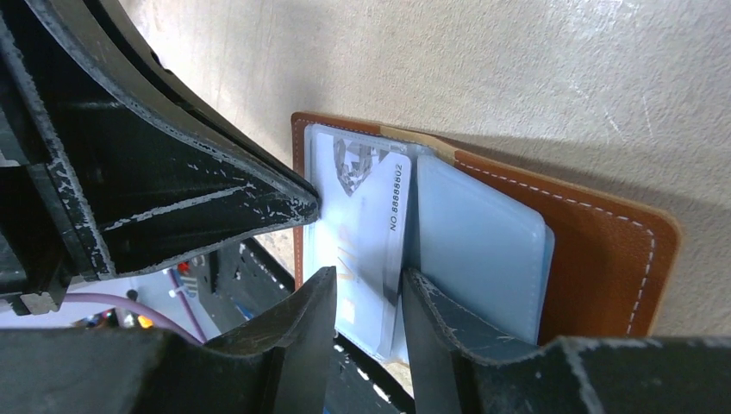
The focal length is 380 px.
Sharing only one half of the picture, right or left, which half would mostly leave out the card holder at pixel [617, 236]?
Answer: Left
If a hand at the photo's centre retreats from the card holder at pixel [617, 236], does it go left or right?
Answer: Left
